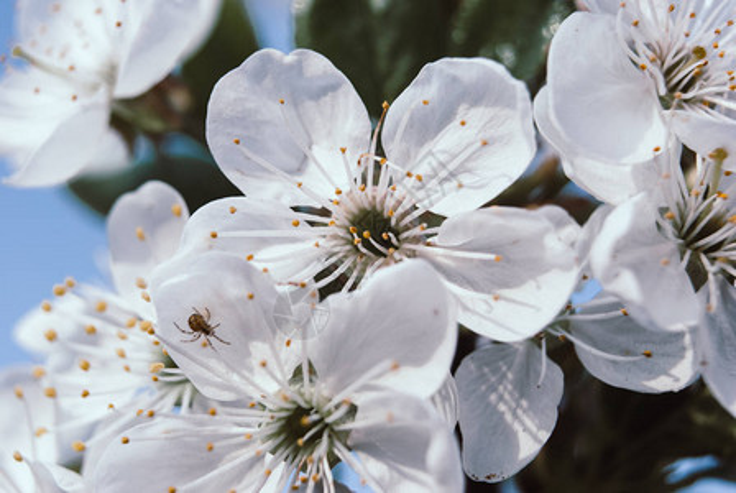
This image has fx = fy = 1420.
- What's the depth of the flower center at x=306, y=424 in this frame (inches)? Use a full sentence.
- Relative to the camera, the flower center at x=306, y=424 sits at a depth of 4.0 in.
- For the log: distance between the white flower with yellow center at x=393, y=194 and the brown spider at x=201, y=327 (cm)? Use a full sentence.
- A string stretched from the white flower with yellow center at x=393, y=194 to the brown spider at x=201, y=327 would measure 1.8 cm.
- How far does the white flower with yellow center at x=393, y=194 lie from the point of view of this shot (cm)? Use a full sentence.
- The white flower with yellow center at x=393, y=194 appears at a camera distance of 10.6 cm.
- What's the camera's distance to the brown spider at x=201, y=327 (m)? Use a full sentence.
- Seen from the camera, the brown spider at x=201, y=327 lies at a depth of 0.100 m.
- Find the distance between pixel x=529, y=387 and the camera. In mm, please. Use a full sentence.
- In this image, the depth of pixel x=529, y=387 is roughly 102 mm.
